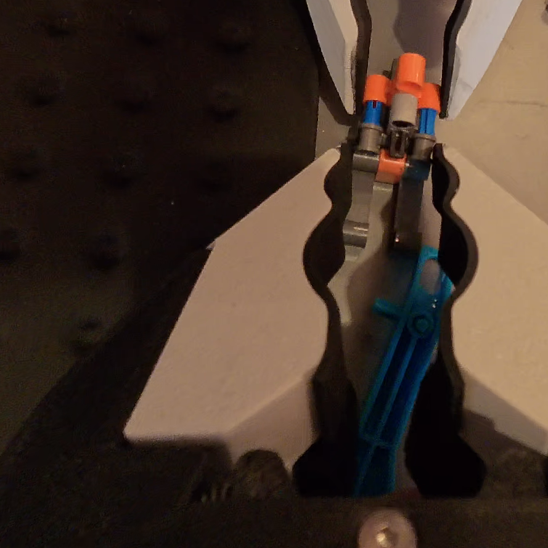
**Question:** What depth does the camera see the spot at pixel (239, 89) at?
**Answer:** 14.4cm

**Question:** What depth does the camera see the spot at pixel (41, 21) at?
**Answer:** 15.2cm

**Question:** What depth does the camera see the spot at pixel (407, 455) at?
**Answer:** 14.7cm

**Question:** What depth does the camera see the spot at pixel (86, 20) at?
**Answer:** 15.1cm

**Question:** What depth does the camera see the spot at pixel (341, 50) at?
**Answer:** 12.8cm

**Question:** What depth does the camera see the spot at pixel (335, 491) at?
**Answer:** 14.0cm

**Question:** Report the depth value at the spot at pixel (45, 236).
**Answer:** 14.4cm

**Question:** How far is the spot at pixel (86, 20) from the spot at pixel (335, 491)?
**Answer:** 14.8cm

